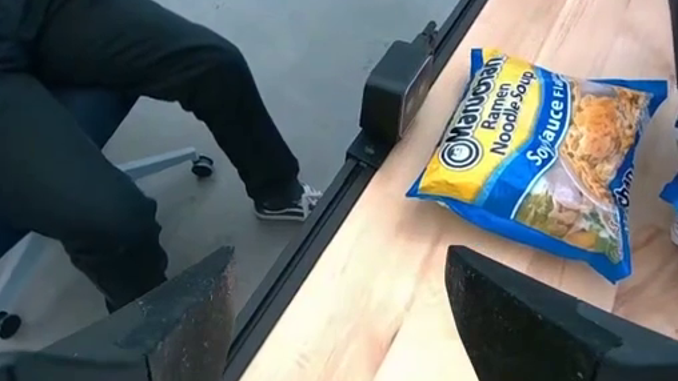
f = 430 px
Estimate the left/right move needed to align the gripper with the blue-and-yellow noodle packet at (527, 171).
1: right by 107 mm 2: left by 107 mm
1
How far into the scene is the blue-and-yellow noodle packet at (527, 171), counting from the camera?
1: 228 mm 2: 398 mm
1
